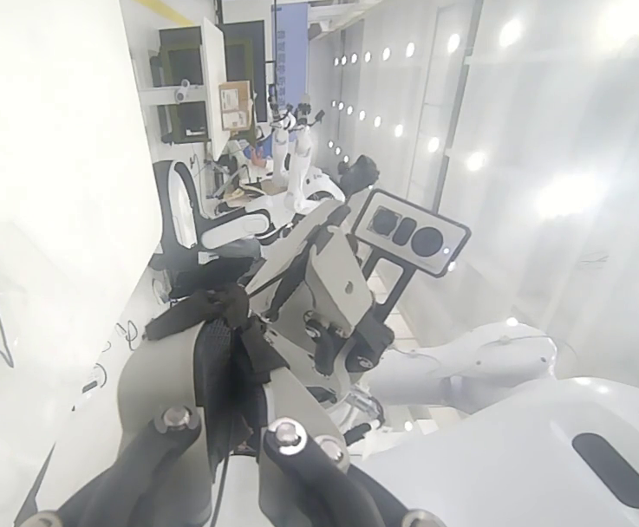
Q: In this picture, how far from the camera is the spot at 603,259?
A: That's 441.3 cm.
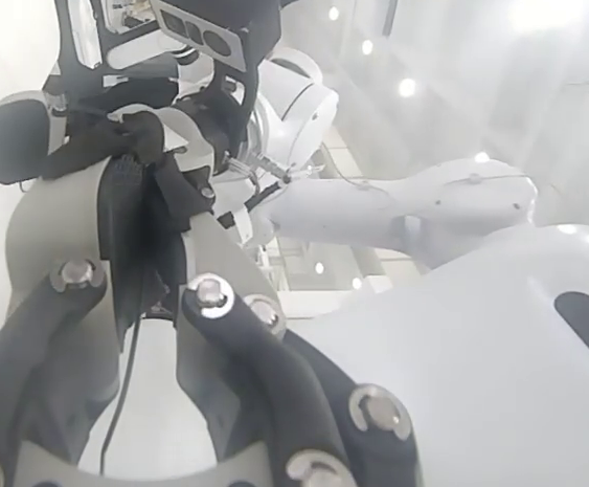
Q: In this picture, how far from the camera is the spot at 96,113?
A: That's 24.6 cm.
